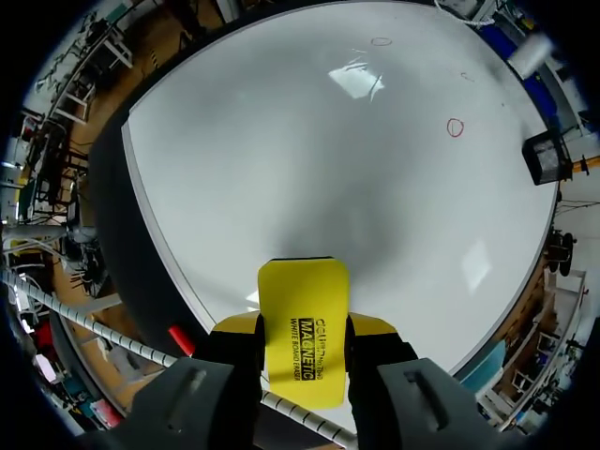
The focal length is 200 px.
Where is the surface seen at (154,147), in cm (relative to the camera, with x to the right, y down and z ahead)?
(-18.0, -9.7, 17.0)

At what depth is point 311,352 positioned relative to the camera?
0.089 meters

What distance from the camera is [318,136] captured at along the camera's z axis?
165mm

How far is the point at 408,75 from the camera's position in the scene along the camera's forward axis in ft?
0.536

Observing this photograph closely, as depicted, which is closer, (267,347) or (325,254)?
(267,347)

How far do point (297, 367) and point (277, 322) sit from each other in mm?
29

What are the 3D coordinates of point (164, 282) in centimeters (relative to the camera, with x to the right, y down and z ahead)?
(-15.1, 5.7, 16.8)

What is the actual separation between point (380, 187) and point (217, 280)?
168 mm

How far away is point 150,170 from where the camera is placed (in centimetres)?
16.9

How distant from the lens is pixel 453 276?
157 millimetres

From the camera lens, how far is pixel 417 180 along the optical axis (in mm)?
161

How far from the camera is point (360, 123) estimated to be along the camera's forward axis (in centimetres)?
16.4

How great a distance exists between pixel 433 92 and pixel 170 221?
339mm

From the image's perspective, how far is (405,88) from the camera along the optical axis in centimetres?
16.3

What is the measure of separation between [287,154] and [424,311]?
0.199m

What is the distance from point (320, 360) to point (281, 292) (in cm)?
4.3

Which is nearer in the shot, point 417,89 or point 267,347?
point 267,347

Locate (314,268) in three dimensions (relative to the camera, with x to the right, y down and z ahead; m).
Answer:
(0.005, 0.019, 0.097)

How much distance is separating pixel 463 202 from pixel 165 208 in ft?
1.028

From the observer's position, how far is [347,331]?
3.53 inches

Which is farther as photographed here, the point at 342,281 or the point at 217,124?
the point at 217,124
